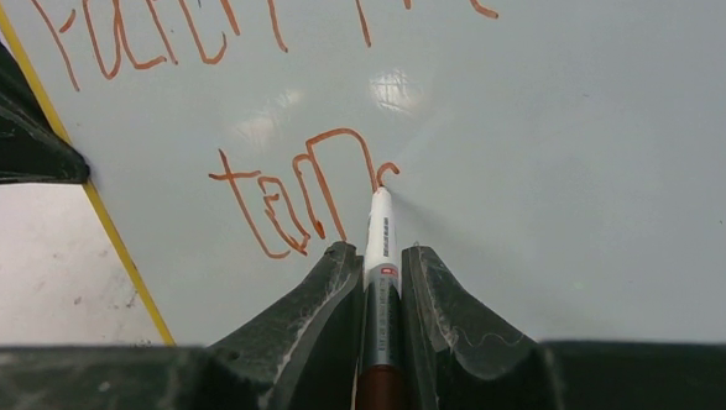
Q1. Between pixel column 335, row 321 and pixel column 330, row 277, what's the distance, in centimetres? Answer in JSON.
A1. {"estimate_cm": 2.4}

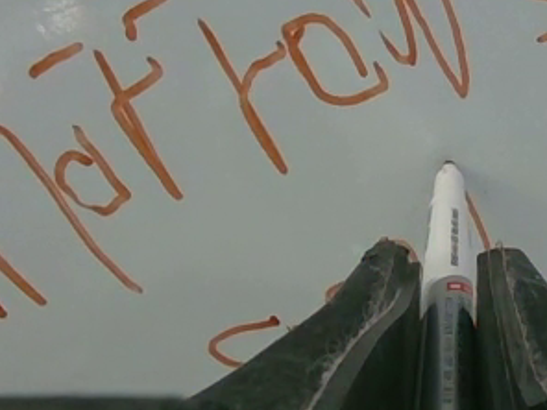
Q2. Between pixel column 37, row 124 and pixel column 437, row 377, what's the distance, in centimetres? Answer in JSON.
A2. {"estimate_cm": 14.2}

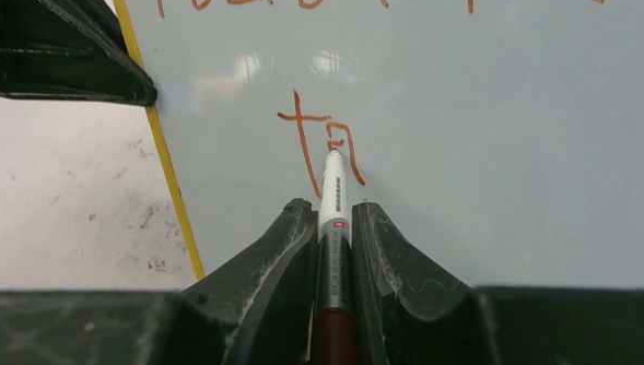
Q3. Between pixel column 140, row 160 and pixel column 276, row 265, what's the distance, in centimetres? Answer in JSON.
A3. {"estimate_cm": 42.0}

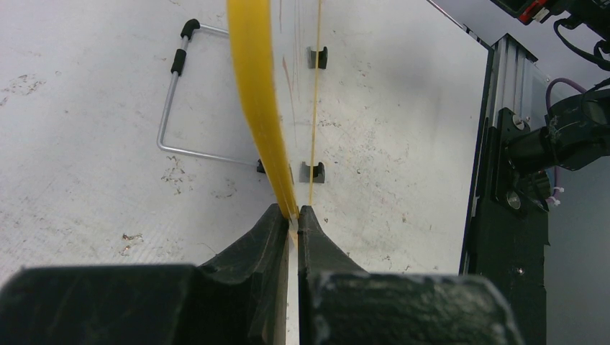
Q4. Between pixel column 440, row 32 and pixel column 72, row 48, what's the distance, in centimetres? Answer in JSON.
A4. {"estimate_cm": 54.7}

